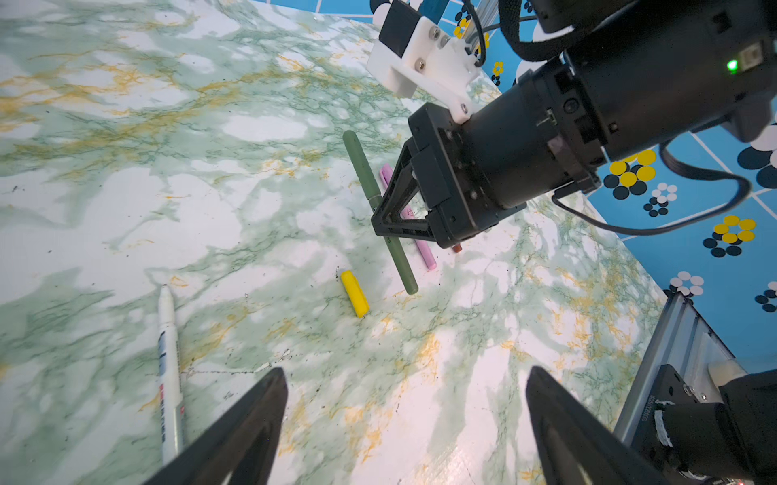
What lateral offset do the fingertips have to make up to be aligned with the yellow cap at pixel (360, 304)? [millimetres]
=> 37 to the left
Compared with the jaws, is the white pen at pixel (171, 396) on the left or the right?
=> left
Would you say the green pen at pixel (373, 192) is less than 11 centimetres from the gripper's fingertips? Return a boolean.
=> False
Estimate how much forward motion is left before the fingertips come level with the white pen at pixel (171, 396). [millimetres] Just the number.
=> 44
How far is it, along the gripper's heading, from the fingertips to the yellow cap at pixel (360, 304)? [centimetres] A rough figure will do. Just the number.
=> 13
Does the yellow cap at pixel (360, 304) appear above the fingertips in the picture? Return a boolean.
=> True
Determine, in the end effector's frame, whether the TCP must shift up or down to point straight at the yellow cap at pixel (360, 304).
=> down
